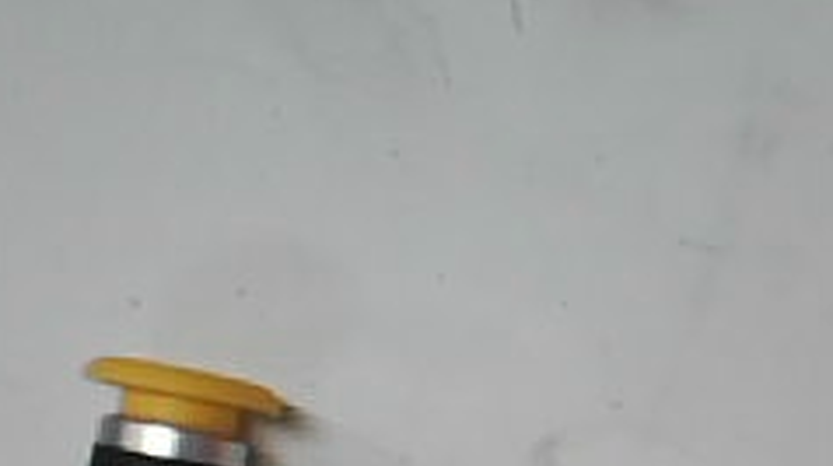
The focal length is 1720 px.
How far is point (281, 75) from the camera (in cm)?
35.5
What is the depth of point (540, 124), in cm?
34.9
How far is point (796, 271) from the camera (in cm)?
34.0
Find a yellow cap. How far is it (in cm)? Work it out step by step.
Pixel: (201, 401)
Endpoints: (90, 378), (275, 416)
Apparent span = sqrt((275 - 90)**2 + (416 - 378)**2) = 189 px
Physical span ~ 3.7 cm
Distance from the camera = focal length * physical span / apparent span = 1720 * 3.7 / 189 = 33.7 cm
